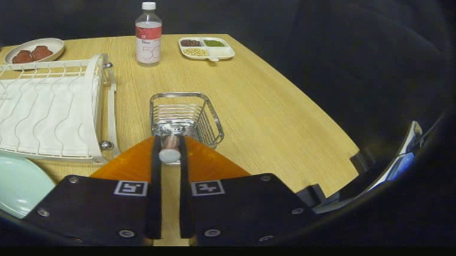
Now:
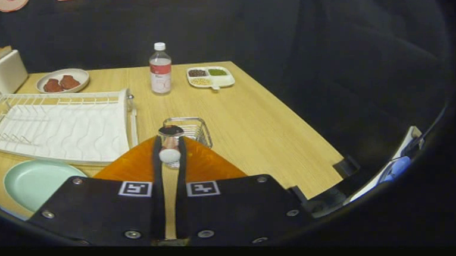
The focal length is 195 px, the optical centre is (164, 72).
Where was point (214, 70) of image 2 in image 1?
[210, 41]
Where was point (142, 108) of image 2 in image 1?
[124, 83]
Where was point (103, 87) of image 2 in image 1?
[80, 57]
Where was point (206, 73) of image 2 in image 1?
[201, 43]
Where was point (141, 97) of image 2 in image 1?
[124, 68]
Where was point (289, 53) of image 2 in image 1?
[289, 32]
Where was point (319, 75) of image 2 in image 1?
[322, 58]
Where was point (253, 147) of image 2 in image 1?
[264, 134]
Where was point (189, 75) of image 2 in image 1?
[181, 45]
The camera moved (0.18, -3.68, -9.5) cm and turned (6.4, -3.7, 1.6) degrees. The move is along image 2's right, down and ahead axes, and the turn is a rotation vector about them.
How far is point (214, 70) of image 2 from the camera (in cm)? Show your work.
In image 1: (210, 41)
Lens distortion: too large to triangulate
Estimated depth ≈ 72.0 cm
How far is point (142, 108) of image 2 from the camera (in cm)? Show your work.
In image 1: (124, 83)
Lens distortion: too large to triangulate
Estimated depth ≈ 52.4 cm
